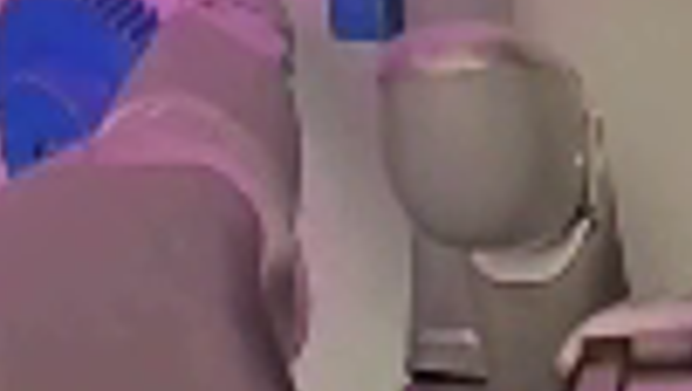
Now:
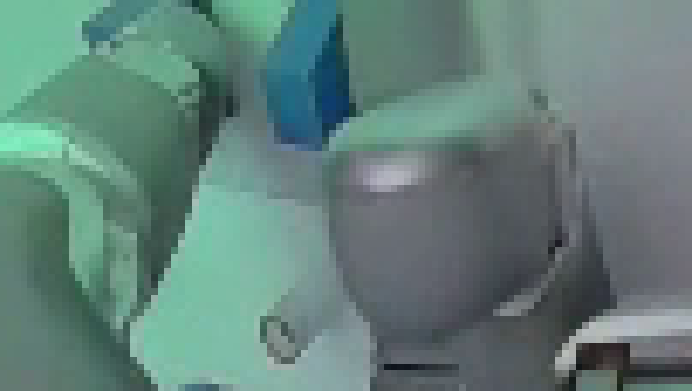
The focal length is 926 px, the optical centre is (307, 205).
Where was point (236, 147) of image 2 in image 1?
out of view
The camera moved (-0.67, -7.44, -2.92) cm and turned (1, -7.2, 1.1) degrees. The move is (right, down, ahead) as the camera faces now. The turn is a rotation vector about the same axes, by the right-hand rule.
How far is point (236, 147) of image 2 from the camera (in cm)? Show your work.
Same point in image 1: out of view, so can't triangulate
Depth by eye ≈ 17.4 cm
